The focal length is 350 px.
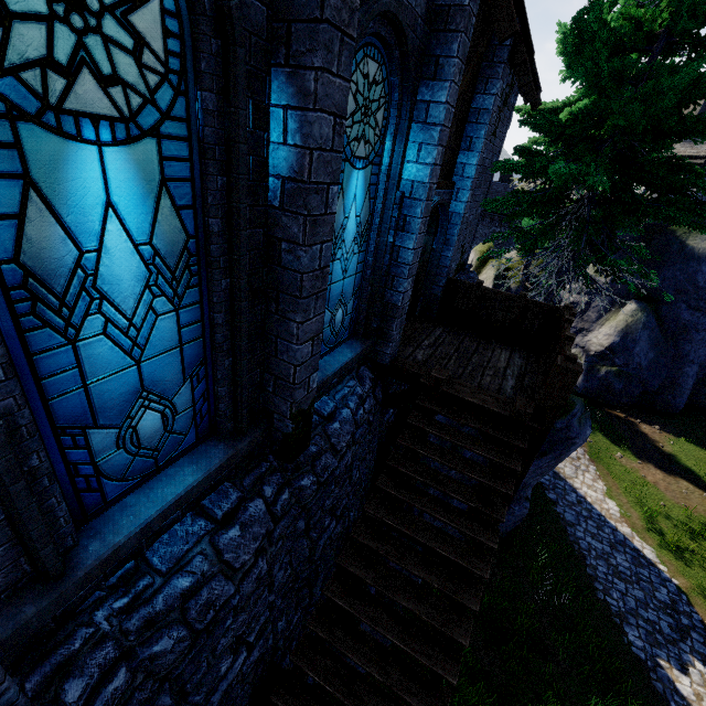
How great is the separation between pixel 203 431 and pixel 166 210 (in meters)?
2.05

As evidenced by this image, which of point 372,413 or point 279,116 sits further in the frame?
point 372,413

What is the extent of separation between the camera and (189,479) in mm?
3205

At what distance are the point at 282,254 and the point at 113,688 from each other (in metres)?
3.65

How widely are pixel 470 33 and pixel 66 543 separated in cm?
681

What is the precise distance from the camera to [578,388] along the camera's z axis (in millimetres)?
23016

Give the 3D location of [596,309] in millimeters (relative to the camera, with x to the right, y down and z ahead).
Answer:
(16150, -2893, 23438)

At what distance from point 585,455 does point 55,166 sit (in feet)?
69.3

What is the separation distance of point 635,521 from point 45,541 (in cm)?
1923

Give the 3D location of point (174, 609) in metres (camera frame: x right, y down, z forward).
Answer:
(-1.57, 2.26, 3.11)

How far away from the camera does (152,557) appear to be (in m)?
3.16

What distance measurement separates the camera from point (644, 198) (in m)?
7.99

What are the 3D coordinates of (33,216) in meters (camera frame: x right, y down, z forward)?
(-1.58, -0.67, 1.75)

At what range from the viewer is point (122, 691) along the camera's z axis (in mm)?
2727

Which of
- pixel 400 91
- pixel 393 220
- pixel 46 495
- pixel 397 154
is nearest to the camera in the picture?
pixel 46 495

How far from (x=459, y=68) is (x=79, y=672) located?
23.8 feet

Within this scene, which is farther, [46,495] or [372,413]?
[372,413]

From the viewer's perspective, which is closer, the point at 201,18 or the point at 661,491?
the point at 201,18

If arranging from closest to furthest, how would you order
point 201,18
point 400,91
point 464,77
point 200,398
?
point 201,18 → point 200,398 → point 400,91 → point 464,77

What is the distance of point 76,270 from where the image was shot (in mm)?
1995

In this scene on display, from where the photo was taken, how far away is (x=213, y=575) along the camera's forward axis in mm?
3422

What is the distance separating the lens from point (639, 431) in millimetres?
20000

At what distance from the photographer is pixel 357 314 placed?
584cm
